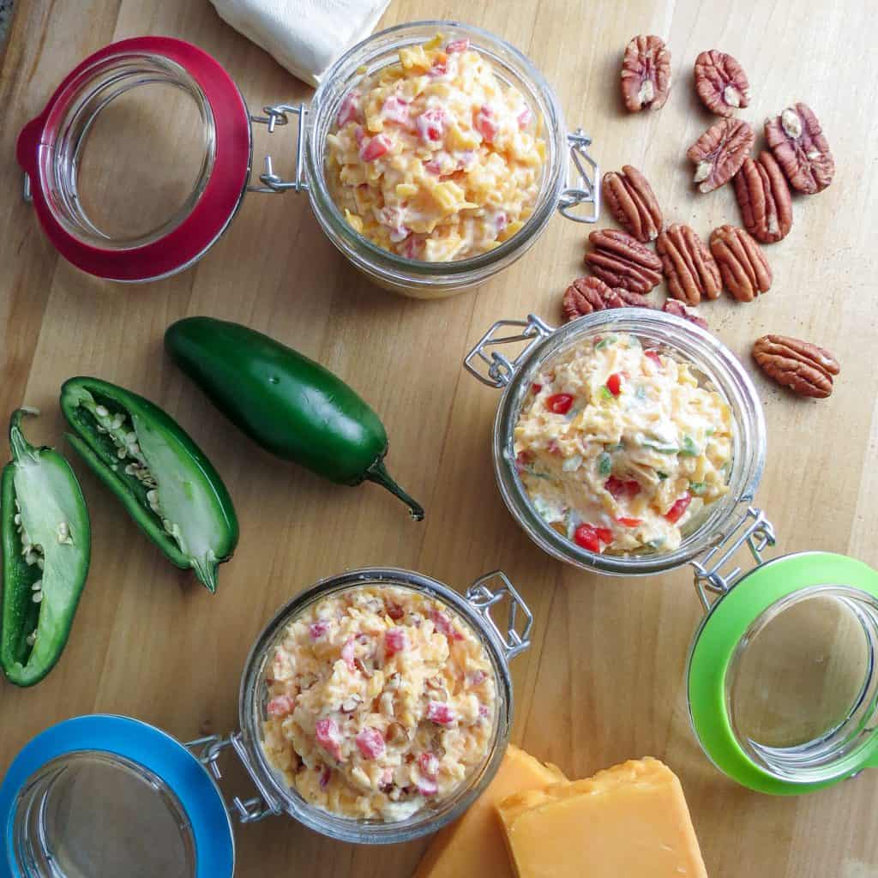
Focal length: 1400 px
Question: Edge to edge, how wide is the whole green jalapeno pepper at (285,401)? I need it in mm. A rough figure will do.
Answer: Approximately 33 millimeters.

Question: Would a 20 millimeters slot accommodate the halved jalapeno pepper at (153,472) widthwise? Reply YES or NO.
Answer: NO.

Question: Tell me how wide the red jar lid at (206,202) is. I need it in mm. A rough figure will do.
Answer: Approximately 82 millimeters.

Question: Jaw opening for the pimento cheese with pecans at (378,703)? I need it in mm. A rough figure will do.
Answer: Approximately 73 millimeters.

